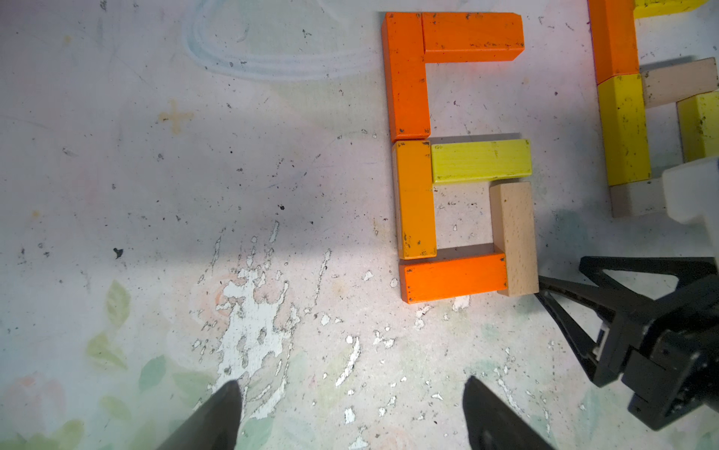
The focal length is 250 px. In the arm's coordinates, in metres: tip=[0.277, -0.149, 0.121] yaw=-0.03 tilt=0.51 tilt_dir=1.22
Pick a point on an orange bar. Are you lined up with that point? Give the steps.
Orange bar: at (463, 36)
Where the gripper would land: (328, 309)
Gap right in the picture ~ 0.105 m
Gap up in the picture ~ 0.202 m
Picture right, in the arm's axes = (cos(yaw), sin(yaw)) = (cos(-0.03), sin(-0.03)) = (1.000, -0.030)
Picture up, in the arm's axes = (-sin(yaw), cos(yaw)) = (0.030, 1.000)
Move = gap right * picture right + gap up * picture up = 0.105 * (1.000, -0.030) + 0.202 * (0.030, 1.000) = (0.111, 0.199) m
Target = tip + move = (0.277, -0.149) + (0.111, 0.199) = (0.388, 0.050) m
Length of the move = sqrt(0.111**2 + 0.199**2) = 0.228 m
Lined up (within 0.02 m)? 0.228 >= 0.02, so no
